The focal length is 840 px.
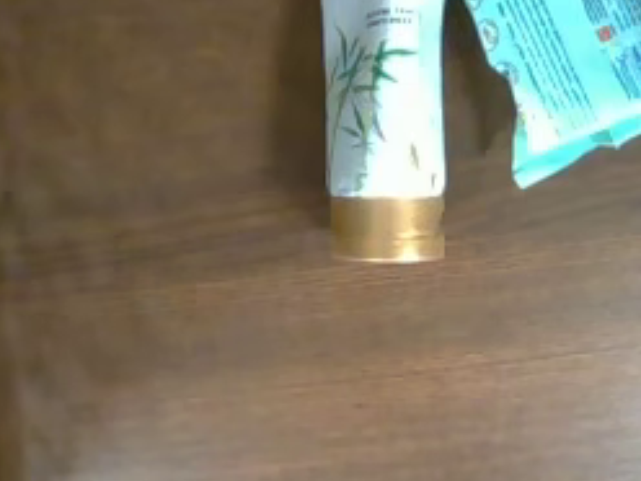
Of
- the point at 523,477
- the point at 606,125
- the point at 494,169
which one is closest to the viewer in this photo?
the point at 606,125

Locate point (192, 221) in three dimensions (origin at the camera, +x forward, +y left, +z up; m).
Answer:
(0.382, 0.057, 0.009)

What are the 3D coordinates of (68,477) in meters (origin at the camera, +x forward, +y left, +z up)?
(0.408, 0.119, -0.112)

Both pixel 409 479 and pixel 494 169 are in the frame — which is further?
pixel 409 479

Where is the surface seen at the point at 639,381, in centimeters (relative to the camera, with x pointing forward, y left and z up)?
(38.7, -14.9, -6.6)

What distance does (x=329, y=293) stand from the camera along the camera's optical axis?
1.265 ft

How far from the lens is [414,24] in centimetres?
31.6

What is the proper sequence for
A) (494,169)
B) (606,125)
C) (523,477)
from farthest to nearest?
(523,477) > (494,169) > (606,125)

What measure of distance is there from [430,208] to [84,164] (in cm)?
15.8

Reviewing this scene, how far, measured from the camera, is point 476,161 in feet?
1.22

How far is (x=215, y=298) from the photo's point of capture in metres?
0.39

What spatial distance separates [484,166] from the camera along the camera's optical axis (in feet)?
1.22

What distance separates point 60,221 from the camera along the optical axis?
38.4 cm

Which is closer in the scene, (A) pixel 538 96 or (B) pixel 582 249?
(A) pixel 538 96

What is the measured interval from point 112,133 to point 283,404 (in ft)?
0.48

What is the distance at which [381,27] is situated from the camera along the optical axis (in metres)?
0.32

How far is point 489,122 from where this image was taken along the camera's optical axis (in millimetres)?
367

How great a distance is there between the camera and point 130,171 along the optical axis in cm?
37.9

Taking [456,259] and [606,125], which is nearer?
[606,125]

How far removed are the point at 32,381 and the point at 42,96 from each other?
0.13 meters

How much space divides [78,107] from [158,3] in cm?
5.8

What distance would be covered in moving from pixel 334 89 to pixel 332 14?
30mm

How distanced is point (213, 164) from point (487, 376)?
0.521 feet
